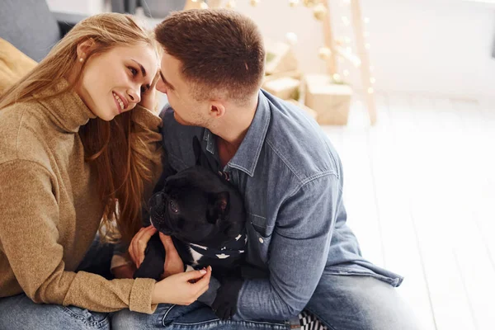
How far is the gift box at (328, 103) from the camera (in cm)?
301.6
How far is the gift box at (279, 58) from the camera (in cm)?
306.1
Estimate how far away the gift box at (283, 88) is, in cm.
295.5
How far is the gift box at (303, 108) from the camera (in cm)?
291.7
